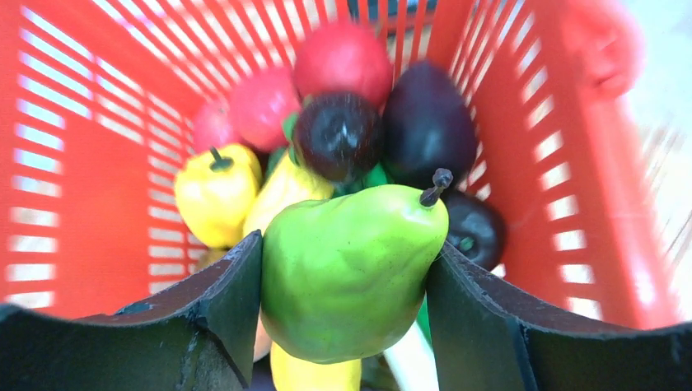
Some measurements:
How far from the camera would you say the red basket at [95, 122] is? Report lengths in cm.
25.6 cm
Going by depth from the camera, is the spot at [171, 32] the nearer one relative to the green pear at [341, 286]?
no
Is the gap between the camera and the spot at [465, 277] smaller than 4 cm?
no
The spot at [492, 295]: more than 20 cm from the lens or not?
no
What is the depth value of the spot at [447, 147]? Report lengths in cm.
24.1 cm
